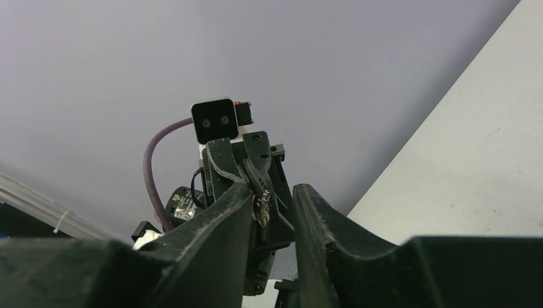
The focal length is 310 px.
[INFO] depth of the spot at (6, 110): 64.6 centimetres
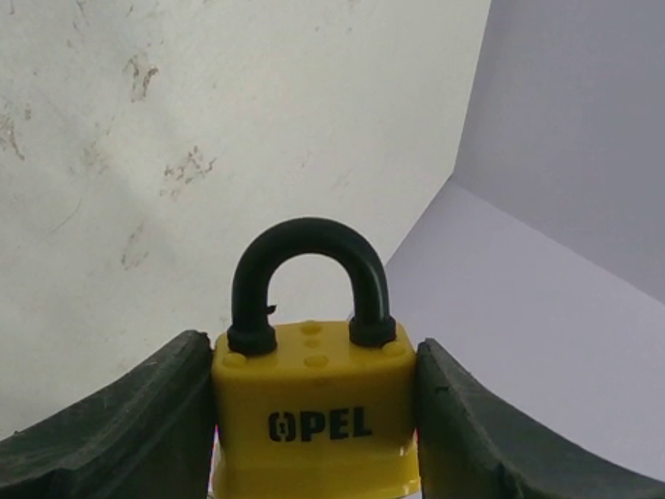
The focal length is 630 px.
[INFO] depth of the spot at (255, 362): 13.1 centimetres
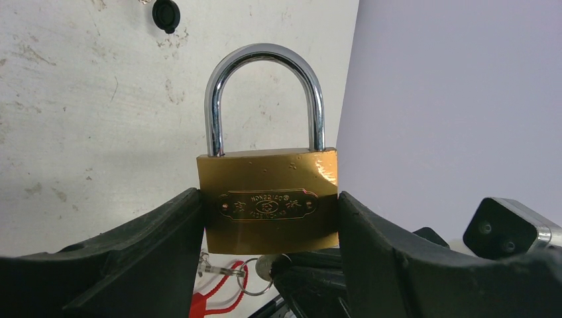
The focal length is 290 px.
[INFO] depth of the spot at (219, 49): 30.7 centimetres
